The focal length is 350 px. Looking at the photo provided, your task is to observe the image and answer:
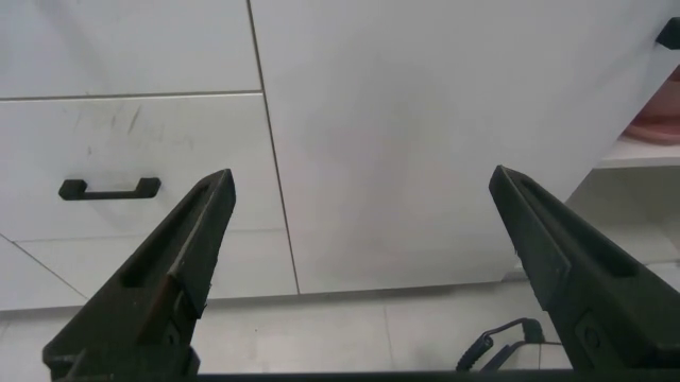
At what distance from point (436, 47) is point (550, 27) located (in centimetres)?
9.9

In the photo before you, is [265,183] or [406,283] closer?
[265,183]

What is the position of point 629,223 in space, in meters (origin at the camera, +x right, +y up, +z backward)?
(0.641, -0.058, -0.740)

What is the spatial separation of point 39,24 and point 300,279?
1.562 feet

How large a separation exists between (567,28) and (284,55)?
24.5 cm

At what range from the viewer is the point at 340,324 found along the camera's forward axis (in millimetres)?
723

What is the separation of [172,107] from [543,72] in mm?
351

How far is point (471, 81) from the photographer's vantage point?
324 millimetres

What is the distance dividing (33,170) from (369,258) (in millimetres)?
450

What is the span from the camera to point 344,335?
27.86 inches

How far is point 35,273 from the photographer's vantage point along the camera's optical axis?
53.0 centimetres

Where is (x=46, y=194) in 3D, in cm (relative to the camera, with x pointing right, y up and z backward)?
(-33.7, 0.2, -39.6)

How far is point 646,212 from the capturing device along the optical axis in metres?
0.737

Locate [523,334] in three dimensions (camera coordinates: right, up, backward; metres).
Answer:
(0.396, -0.293, -0.722)

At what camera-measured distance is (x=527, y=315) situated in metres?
0.754

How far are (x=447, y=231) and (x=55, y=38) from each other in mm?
505

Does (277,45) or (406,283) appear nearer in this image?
(277,45)

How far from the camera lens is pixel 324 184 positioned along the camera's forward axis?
0.416m

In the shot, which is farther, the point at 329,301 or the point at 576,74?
the point at 329,301

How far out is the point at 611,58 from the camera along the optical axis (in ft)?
1.056

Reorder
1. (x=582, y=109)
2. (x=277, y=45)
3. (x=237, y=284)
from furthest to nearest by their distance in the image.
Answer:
(x=237, y=284)
(x=582, y=109)
(x=277, y=45)

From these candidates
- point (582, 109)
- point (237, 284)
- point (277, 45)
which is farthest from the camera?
point (237, 284)

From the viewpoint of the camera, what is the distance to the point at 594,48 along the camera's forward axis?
31.1 centimetres
